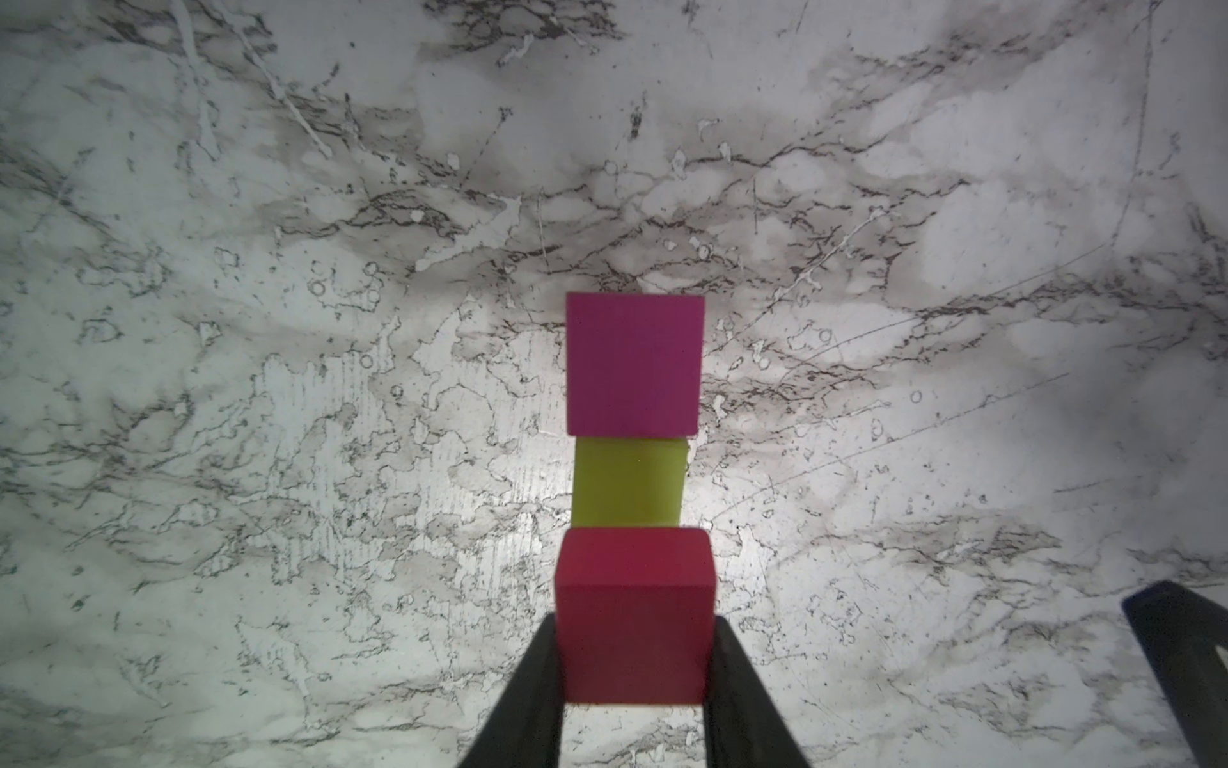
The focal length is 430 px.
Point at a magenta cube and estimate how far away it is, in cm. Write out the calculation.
Position in the image: (633, 334)
Opposite edges: (567, 364), (700, 367)
Size in the image = √((700 - 567)² + (367 - 364)²) = 133 px
Physical size ≈ 2.9 cm
Depth = focal length · physical size / size in the image = 430 · 2.9 / 133 = 9.4 cm
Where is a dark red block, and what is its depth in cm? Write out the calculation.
Position in the image: (633, 577)
Opposite edges: (635, 528), (635, 703)
Size in the image = 703 - 528 = 175 px
Physical size ≈ 3.3 cm
Depth = focal length · physical size / size in the image = 430 · 3.3 / 175 = 8.1 cm
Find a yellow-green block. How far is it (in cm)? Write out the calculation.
Position in the image: (629, 470)
Opposite edges: (573, 481), (683, 483)
Size in the image = √((683 - 573)² + (483 - 481)²) = 110 px
Physical size ≈ 2.9 cm
Depth = focal length · physical size / size in the image = 430 · 2.9 / 110 = 11.3 cm
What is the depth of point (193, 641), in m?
0.197
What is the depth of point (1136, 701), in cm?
25.4
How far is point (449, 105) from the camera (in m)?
0.158
